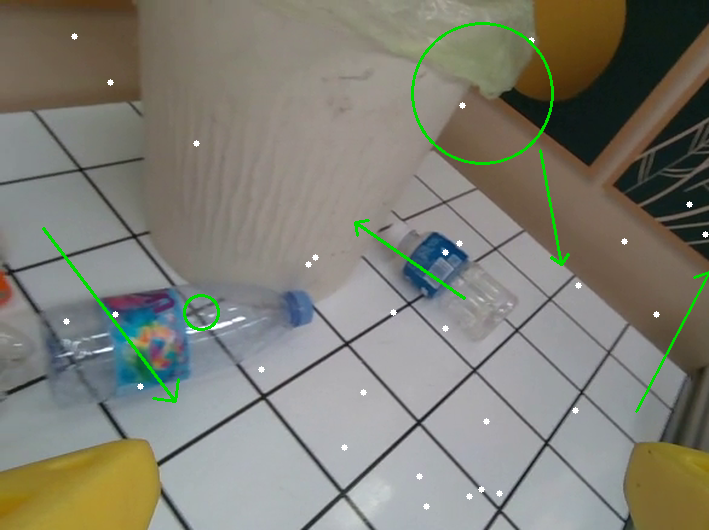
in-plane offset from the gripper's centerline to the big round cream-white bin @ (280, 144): left 2.8 inches; up 0.8 inches
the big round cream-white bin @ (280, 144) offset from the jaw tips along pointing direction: 9.8 inches
